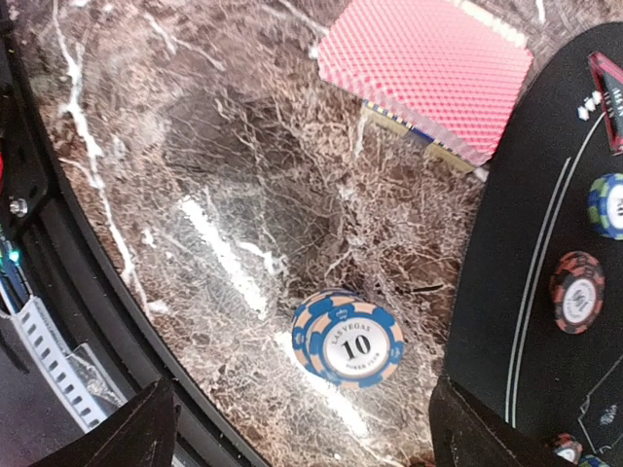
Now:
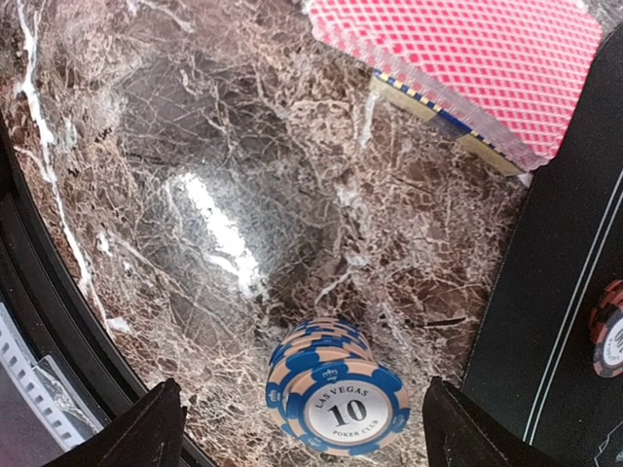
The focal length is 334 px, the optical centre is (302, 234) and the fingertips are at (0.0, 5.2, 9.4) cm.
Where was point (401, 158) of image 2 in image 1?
[385, 163]
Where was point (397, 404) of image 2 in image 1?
[393, 337]
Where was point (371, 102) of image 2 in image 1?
[361, 123]
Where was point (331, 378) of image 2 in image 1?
[342, 317]
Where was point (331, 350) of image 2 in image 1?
[341, 297]
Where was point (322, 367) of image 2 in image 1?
[335, 309]
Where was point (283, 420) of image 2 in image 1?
[306, 360]
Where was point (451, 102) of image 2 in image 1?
[417, 120]
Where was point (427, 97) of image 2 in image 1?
[401, 118]
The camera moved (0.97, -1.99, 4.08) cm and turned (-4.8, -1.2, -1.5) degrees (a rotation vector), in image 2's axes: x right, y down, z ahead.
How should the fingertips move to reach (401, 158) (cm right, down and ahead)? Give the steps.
Same point in image 1: (385, 163)
Lens distortion: small
Without the rotation = (385, 163) rotated by (4.8, 1.2, 1.5) degrees = (397, 135)
Disparity in y = 135 - 158 = -23 px
Pixels from centre = 135 - 234 = -99 px
Depth = (focal length × move down - pixels from centre × move ahead) / disparity = (334 × (-1.99) - (-99) × 4.08) / (-23) = (-664.66 - (-403.92)) / (-23) = -260.74 / (-23) = 11.3 cm
Right of the camera ≈ 3.5 cm
Down from the camera ≈ -2.7 cm
From the fingertips = (right, down, depth) - fingertips = (3.5, -2.7, 11.3) - (0.0, 5.2, 9.4) = (3.5, -7.9, 1.9) cm
Would closing now pinch that exact spot? no
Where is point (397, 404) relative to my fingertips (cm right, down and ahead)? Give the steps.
Same point in image 1: (393, 337)
Lens distortion: too large to triangulate
Depth ≈ 9.1 cm
Right of the camera ≈ 2.9 cm
Down from the camera ≈ 5.3 cm
From the fingertips = (right, down, depth) - fingertips = (2.9, 5.3, 9.1) - (0.0, 5.2, 9.4) = (2.9, 0.1, -0.3) cm
Would closing now pinch that exact spot? maybe
